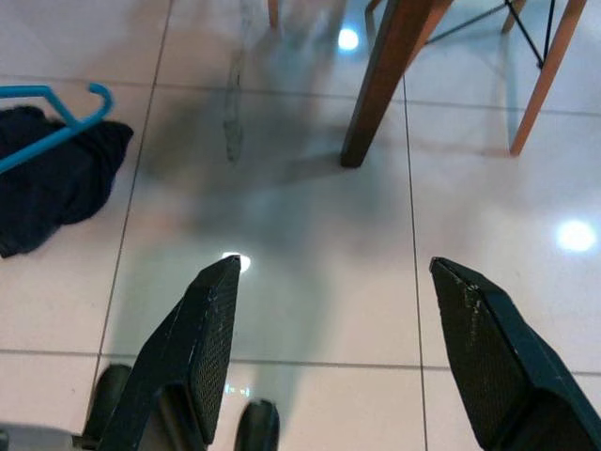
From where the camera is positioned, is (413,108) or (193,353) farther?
(413,108)

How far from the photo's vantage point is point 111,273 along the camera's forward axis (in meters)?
0.73

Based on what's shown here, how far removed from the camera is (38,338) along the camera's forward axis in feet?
2.22

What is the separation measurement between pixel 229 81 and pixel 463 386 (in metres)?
0.91

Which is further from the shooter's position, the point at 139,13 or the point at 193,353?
the point at 139,13

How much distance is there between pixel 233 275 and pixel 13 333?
777mm

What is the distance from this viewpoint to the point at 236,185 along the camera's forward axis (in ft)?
2.74

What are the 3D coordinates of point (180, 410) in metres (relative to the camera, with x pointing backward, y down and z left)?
(-0.070, 0.035, 0.022)

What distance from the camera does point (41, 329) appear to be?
68.1cm

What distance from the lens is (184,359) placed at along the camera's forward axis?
0.234ft

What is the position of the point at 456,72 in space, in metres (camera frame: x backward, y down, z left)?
(-0.934, -0.367, -0.391)

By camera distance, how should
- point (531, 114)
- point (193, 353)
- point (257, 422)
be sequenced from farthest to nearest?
1. point (531, 114)
2. point (257, 422)
3. point (193, 353)

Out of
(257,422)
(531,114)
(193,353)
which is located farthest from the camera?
(531,114)

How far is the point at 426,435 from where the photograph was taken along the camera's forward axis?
66.5 centimetres

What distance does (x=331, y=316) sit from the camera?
2.399 ft

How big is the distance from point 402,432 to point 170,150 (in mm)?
731

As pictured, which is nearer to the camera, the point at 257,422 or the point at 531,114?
the point at 257,422

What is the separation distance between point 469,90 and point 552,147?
23.9 cm

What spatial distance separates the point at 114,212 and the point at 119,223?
2.7cm

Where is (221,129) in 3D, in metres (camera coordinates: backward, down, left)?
(-0.865, -0.209, 0.180)

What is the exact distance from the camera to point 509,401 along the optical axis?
0.07 m

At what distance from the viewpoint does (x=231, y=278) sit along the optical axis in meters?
0.10

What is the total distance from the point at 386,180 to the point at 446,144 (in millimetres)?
173
